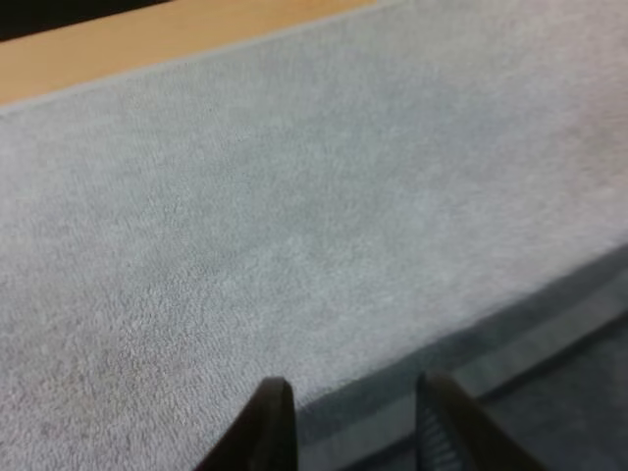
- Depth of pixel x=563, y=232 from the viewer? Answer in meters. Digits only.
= 0.34
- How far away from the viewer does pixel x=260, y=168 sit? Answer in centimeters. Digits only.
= 33
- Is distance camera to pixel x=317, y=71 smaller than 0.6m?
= Yes
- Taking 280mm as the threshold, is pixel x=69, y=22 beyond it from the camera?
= Yes
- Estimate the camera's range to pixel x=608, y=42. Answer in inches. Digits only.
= 16
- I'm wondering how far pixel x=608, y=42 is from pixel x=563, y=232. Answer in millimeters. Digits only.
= 168
